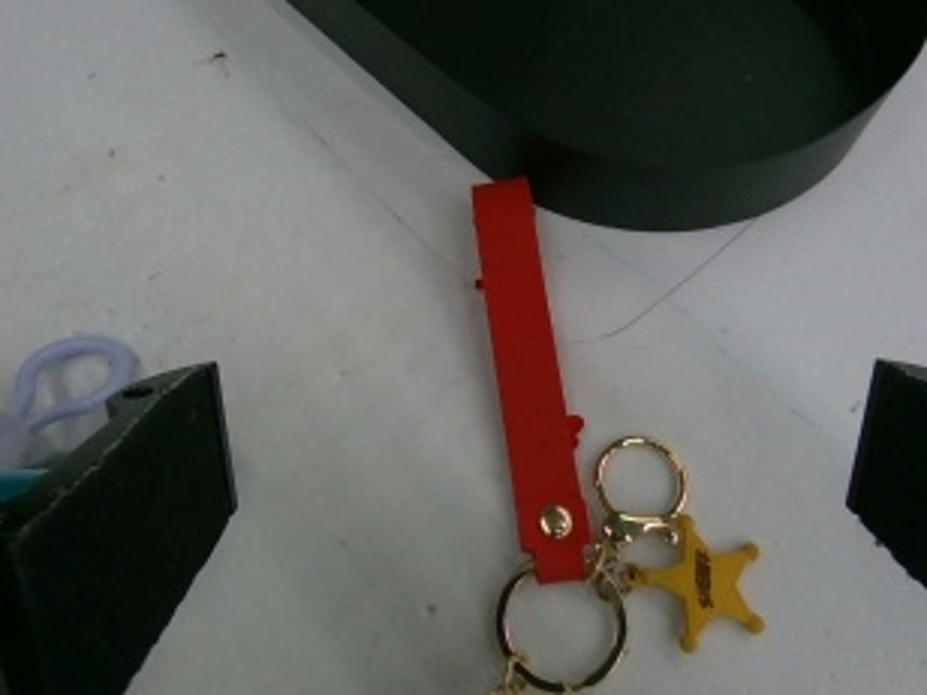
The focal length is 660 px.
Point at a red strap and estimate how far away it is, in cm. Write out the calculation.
Pixel: (543, 428)
Edge pixels: (503, 181), (565, 579)
Size in pixels = sqrt((565 - 503)**2 + (579 - 181)**2) = 403 px
Actual size ~ 10.6 cm
Distance from the camera = focal length * actual size / size in pixels = 660 * 10.6 / 403 = 17.4 cm
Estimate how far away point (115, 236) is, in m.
0.196
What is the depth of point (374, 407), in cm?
17.2
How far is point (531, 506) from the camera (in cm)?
15.4
